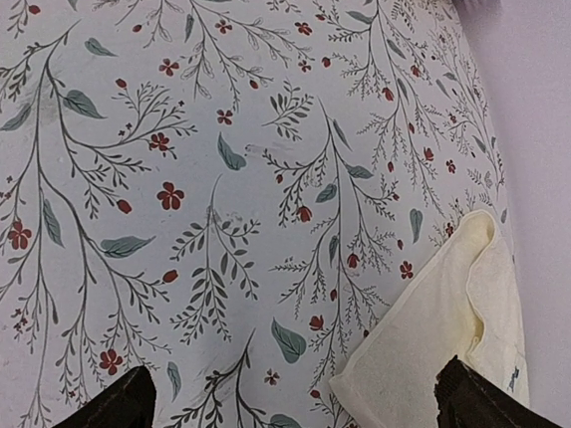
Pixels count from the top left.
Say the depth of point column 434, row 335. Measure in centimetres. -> 27.8
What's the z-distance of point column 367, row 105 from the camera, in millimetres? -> 294
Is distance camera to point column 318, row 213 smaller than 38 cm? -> Yes
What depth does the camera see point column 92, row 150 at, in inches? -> 7.1
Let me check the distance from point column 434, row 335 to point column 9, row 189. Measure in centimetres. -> 34.6
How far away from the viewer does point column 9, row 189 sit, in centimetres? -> 15.2
